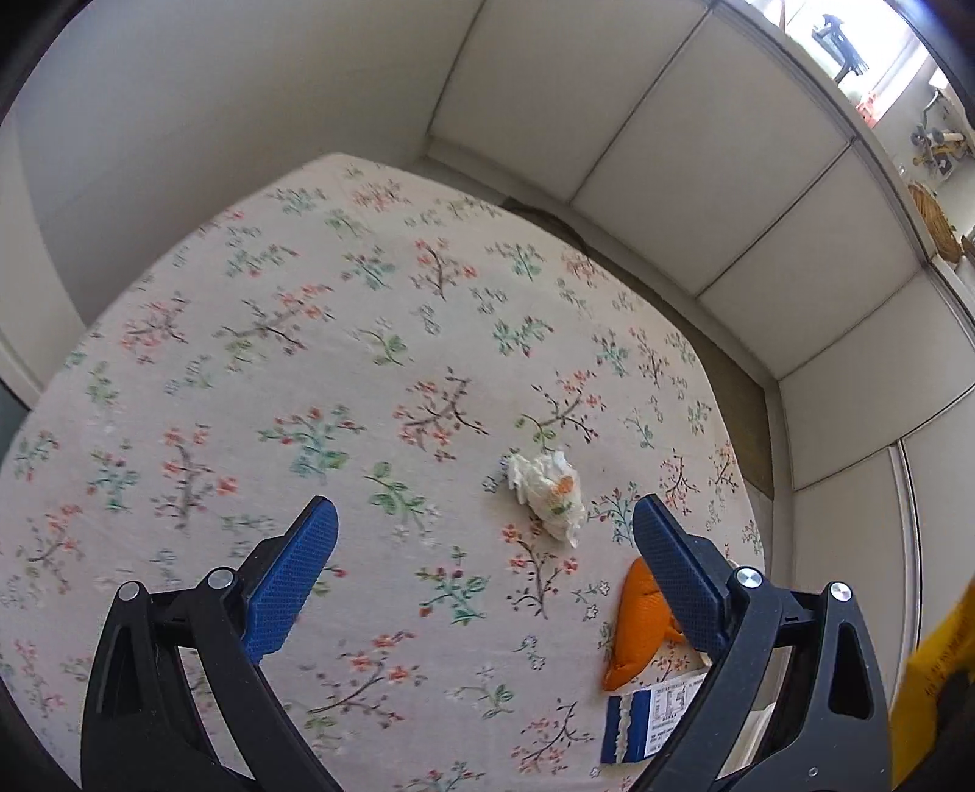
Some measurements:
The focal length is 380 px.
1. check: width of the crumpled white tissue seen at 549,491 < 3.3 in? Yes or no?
Yes
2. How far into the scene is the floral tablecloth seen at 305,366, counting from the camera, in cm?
Estimated at 20.1 cm.
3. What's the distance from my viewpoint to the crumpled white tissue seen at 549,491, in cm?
Close to 20.4 cm.
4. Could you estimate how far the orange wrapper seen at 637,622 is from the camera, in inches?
Somewhere near 7.3 in.
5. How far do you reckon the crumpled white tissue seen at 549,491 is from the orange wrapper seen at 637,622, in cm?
My estimate is 10.3 cm.
